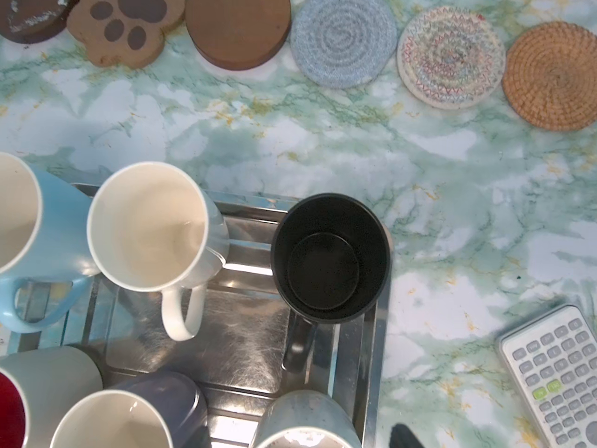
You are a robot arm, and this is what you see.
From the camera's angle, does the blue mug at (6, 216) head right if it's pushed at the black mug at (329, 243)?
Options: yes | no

yes

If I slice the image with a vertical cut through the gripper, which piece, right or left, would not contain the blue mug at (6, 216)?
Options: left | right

right

